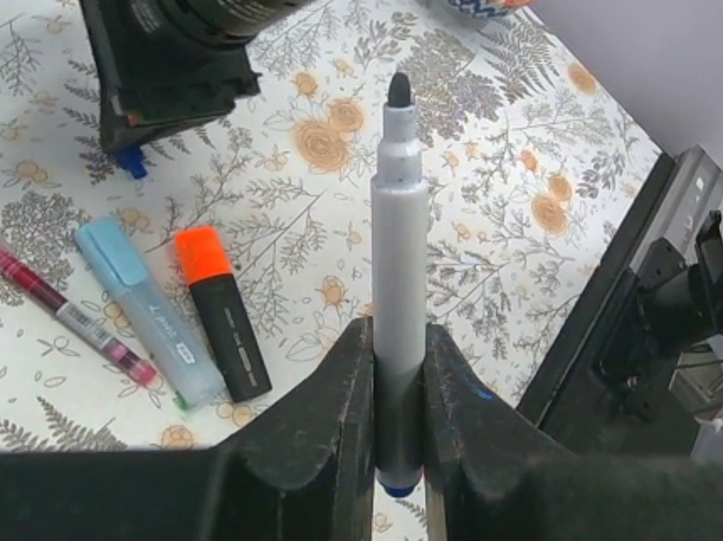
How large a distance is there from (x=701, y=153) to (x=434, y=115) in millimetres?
390

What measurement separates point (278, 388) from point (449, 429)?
0.319m

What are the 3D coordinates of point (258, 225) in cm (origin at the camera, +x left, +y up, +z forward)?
(6.7, 2.9, 43.6)

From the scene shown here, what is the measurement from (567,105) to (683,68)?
0.160m

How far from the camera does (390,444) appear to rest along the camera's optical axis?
123mm

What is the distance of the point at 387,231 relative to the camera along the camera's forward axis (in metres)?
0.106

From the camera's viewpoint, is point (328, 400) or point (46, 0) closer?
point (328, 400)

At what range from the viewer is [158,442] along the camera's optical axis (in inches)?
13.88

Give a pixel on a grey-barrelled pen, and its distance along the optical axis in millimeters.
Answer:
[399, 234], 105 millimeters

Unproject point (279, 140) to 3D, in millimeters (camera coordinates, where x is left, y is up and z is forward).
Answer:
(58, 93, 474)

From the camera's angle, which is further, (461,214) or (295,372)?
(461,214)

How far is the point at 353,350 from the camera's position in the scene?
0.393 ft

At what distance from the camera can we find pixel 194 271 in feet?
1.266

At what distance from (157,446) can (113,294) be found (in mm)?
84

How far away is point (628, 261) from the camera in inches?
23.84

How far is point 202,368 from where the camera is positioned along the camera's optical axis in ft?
1.198

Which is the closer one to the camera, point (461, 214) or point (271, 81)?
point (271, 81)

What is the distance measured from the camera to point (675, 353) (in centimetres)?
56.3
